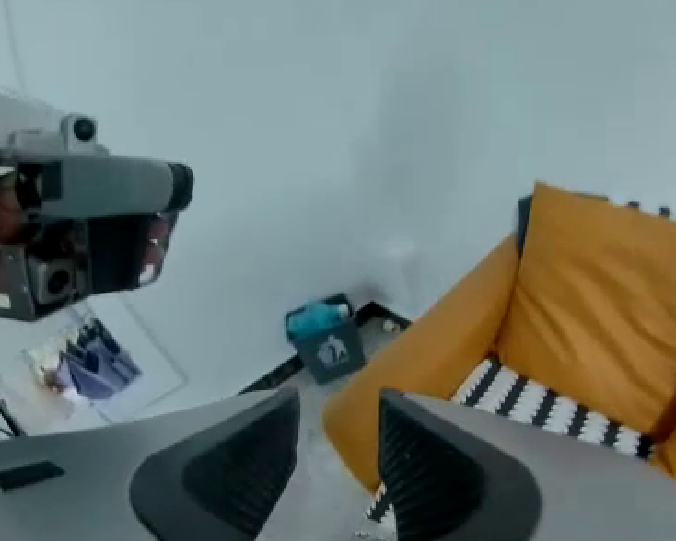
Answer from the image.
- I'd like the distance from the camera to the blanket seen at column 562, row 414. Use inches. Answer in a sentence.
- It's roughly 16.9 inches from the lens.
- Does pixel column 279, row 186 appear deeper in the image than pixel column 266, row 326? Answer yes or no.
- No.
- I need to know which is nearer the camera, pixel column 336, row 352 or pixel column 146, row 357. Answer in a sentence.
- Pixel column 146, row 357 is closest.
